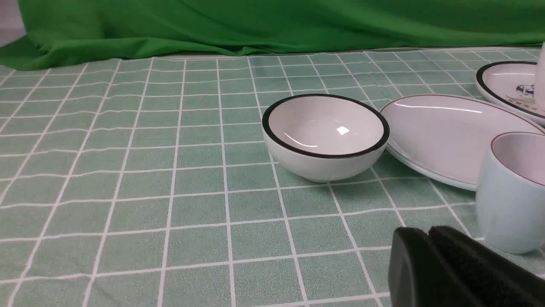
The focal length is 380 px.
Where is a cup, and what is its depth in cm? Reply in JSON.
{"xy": [511, 192], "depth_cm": 25.6}
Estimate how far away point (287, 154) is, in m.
0.308
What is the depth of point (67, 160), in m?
0.372
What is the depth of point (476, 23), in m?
0.656
